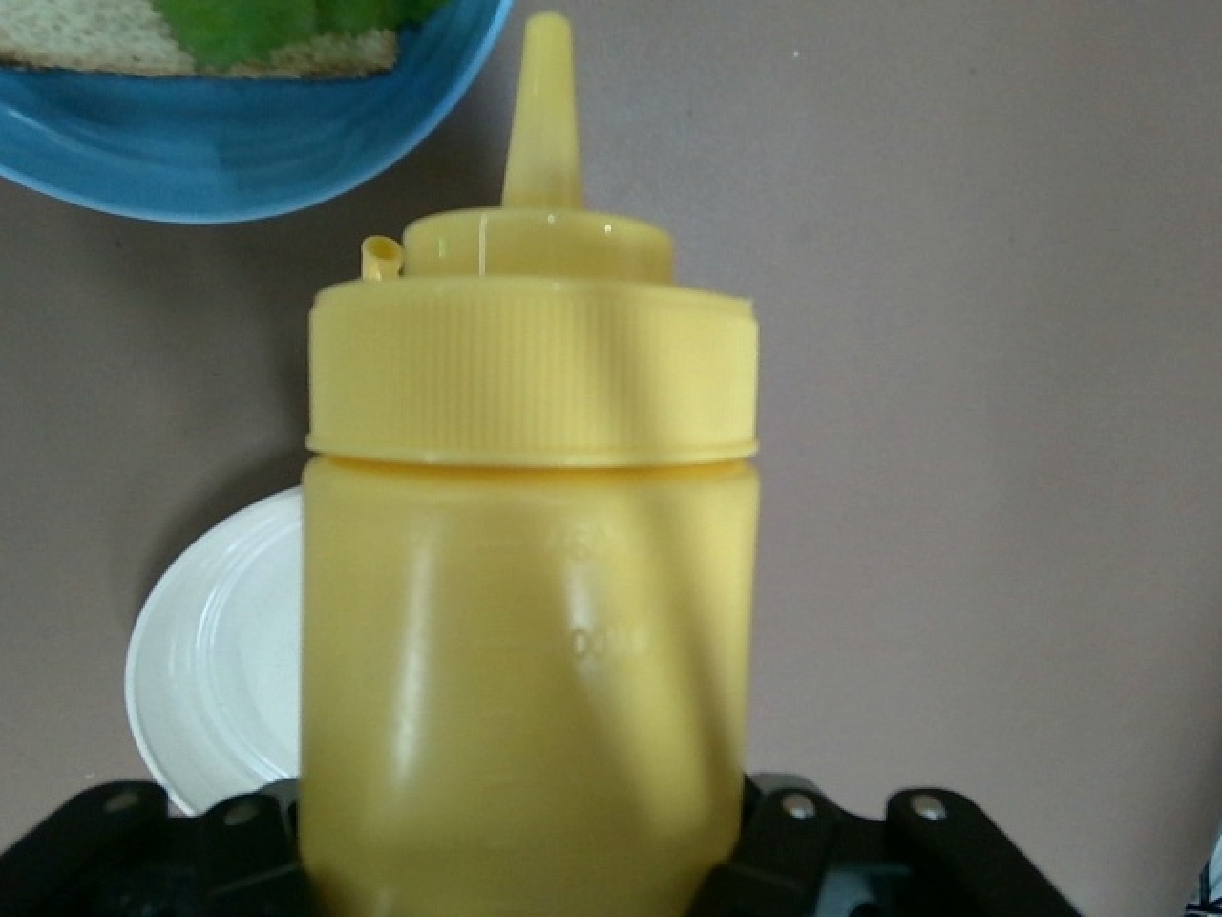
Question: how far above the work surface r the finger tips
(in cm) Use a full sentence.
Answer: The fingertips are 13.6 centimeters off the work surface.

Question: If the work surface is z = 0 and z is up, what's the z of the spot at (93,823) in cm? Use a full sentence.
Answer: Relative to the work surface, the height of the spot at (93,823) is 18.2 centimeters.

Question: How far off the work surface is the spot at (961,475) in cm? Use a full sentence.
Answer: Relative to the work surface, the height of the spot at (961,475) is 0.0 centimeters.

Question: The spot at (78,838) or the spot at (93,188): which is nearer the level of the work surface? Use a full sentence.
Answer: The one that's lower is the spot at (93,188).

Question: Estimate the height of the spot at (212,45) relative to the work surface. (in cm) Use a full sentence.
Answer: Measured up from the work surface, the spot at (212,45) is at 2.6 centimeters.

